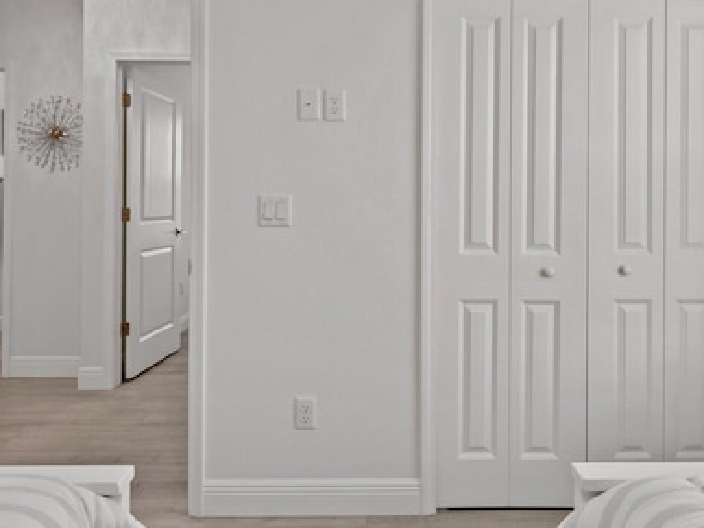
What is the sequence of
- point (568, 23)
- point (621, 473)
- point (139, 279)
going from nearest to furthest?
1. point (621, 473)
2. point (568, 23)
3. point (139, 279)

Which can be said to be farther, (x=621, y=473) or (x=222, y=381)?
(x=222, y=381)

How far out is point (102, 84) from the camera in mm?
5093

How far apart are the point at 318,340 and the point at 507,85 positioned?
3.85 ft

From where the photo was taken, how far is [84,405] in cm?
480

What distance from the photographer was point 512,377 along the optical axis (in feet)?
10.2

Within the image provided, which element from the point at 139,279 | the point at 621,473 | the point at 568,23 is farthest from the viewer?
the point at 139,279

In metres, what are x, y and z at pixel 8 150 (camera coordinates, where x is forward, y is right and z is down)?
(5.63, -2.31, -0.77)

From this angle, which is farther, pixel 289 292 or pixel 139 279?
pixel 139 279

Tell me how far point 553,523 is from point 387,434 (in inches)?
26.1

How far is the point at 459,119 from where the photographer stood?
9.92 feet

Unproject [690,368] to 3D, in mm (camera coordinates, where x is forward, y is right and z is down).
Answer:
(3118, 1273, 391)

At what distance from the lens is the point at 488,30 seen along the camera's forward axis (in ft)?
9.87

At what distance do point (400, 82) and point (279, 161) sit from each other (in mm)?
532

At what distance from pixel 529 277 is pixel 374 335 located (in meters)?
0.61

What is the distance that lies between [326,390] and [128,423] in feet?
5.59

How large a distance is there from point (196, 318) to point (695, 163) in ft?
6.37

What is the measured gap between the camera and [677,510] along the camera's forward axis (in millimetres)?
1318

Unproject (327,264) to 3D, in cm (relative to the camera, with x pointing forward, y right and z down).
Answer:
(308, -9, 0)

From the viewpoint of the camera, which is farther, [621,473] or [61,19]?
[61,19]

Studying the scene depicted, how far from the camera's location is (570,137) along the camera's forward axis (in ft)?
9.95

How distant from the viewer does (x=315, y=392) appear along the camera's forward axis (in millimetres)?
3107

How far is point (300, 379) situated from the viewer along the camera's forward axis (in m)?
3.11
